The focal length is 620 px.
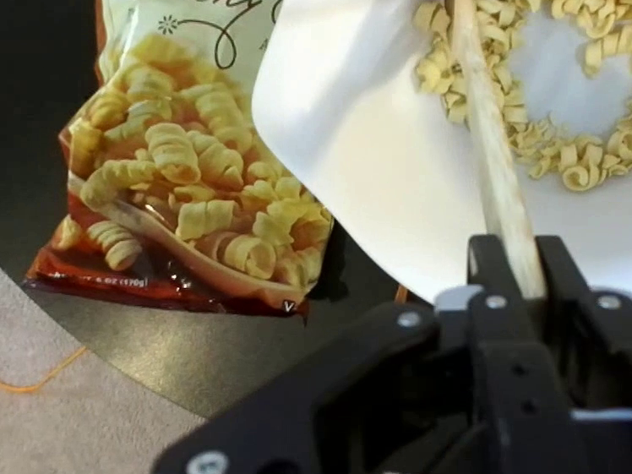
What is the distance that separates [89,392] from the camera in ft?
5.304

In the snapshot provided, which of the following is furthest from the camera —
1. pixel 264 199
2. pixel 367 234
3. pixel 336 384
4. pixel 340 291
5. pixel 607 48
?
pixel 340 291

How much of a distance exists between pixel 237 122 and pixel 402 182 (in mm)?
135

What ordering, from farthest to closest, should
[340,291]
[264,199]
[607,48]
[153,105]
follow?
[340,291] → [264,199] → [153,105] → [607,48]

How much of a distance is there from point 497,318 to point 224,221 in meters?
0.375

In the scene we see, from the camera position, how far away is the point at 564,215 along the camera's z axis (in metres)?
0.391

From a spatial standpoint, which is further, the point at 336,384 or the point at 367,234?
the point at 367,234

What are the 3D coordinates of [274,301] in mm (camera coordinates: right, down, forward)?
(-30, 49, 485)

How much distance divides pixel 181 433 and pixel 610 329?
5.116 feet

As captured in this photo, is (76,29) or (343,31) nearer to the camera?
(343,31)

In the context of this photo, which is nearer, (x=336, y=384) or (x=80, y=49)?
(x=336, y=384)

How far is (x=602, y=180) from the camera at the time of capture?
0.391m

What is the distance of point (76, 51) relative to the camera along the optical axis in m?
0.530

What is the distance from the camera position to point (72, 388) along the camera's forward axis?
162.9cm

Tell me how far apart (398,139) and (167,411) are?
1.333m

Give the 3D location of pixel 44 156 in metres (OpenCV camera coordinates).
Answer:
(-0.226, -0.068, 0.564)

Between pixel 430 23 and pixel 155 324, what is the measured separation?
0.347m

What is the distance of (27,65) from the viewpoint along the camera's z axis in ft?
1.797

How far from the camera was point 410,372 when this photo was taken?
115 millimetres

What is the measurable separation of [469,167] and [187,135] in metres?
0.193

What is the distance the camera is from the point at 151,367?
1.874 feet

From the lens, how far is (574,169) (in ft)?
1.281

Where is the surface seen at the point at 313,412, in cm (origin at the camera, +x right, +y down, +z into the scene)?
(0.0, 2.7, 9.7)
